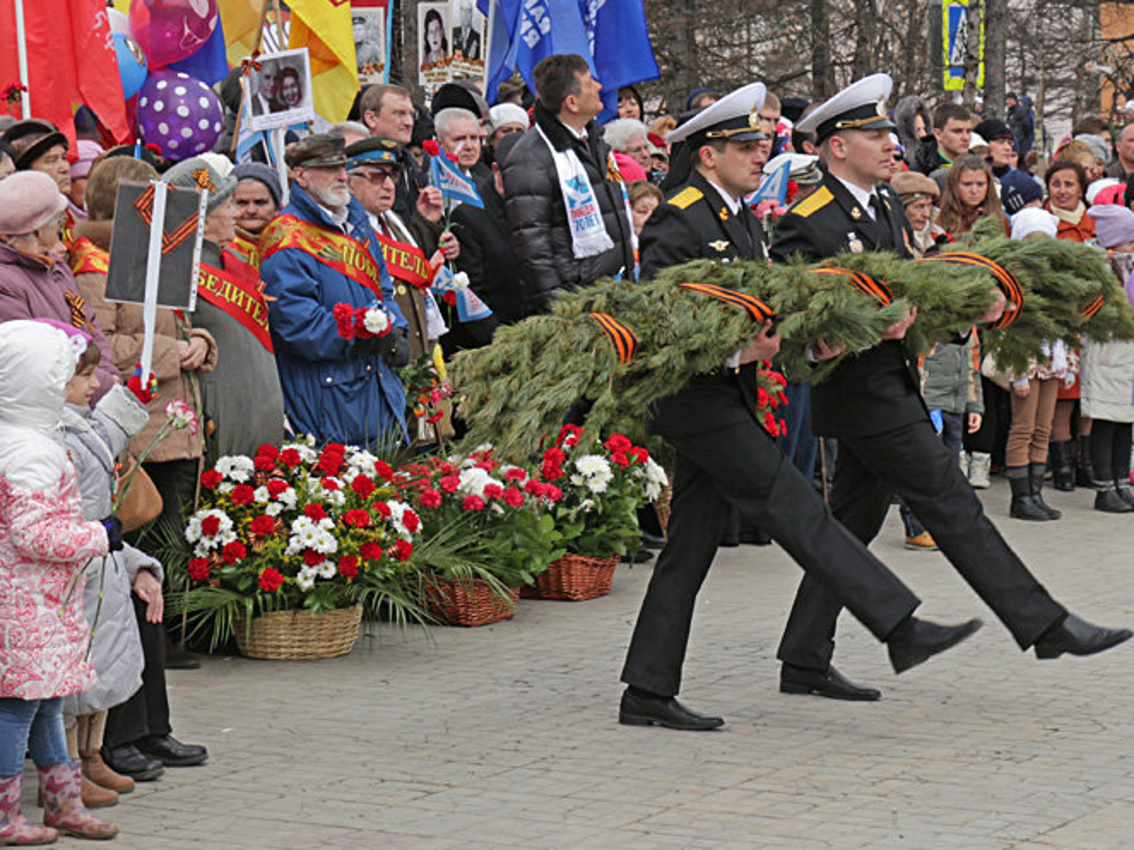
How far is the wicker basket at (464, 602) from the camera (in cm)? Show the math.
Endpoints: (427, 601), (516, 598)
Actual span: about 36.6 cm
Span in pixels = sqrt((516 - 427)^2 + (601 - 598)^2) = 89 px
Focal length: about 2400 px
Distance from the camera = focal length * actual span / span in pixels = 2400 * 36.6 / 89 = 987.0 cm
